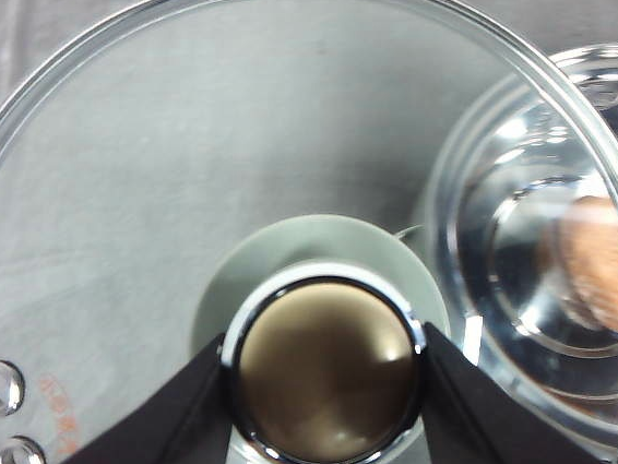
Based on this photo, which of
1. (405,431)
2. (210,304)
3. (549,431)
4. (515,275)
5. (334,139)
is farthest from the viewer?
(334,139)

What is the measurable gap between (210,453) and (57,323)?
16.28 inches

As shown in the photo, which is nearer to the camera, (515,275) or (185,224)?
(515,275)

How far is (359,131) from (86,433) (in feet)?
1.162

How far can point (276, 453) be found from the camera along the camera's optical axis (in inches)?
4.13

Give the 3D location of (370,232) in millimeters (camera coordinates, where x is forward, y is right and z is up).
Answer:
(129, 16, 0)

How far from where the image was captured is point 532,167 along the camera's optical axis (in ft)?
1.227

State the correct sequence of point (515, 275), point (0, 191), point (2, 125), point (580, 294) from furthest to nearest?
1. point (0, 191)
2. point (515, 275)
3. point (580, 294)
4. point (2, 125)

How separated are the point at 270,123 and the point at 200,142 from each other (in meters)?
0.070

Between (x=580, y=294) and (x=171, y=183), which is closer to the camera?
(x=580, y=294)

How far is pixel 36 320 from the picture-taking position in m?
0.462

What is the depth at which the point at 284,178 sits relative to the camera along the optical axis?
461 millimetres

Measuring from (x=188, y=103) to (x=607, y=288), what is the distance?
39.5 centimetres

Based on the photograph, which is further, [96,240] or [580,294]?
[96,240]

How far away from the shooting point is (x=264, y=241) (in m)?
0.129

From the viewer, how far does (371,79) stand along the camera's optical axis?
471 mm

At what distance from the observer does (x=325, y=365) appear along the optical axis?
10.6cm

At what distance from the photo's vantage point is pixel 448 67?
1.515ft

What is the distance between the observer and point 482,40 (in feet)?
0.549

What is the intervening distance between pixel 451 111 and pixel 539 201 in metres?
0.121

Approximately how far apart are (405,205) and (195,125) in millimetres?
218

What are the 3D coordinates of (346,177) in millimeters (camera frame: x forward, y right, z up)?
(451, 35, 50)

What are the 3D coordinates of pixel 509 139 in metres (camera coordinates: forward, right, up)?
(0.336, 0.138, 0.064)
